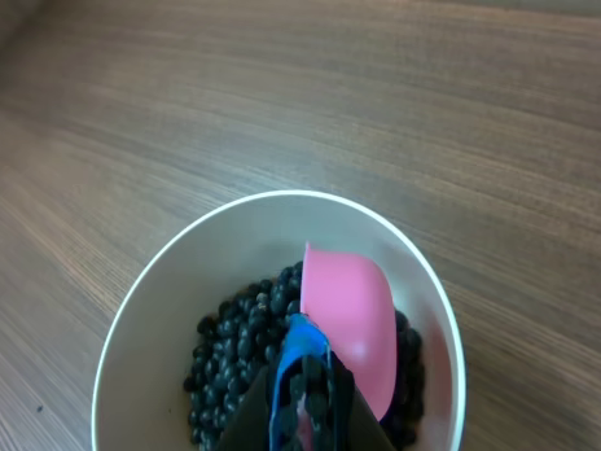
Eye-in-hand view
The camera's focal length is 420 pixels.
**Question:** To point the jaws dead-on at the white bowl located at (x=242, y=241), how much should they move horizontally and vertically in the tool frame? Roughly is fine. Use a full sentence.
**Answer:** The sideways and vertical offset from the gripper's axis to the white bowl located at (x=242, y=241) is 36 millimeters left and 30 millimeters down.

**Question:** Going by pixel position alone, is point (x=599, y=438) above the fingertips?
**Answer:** No.

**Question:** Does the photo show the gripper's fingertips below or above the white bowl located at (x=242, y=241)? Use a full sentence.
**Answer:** In the photo, the gripper's fingertips are below the white bowl located at (x=242, y=241).

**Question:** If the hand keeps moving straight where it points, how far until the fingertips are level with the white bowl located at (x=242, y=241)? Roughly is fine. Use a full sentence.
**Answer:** Counting only the direction the gripper points, the white bowl is ahead of the jaw tips by 137 millimeters.

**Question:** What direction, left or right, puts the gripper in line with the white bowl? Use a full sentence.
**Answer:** In the photo, the white bowl is found to the left of the gripper.

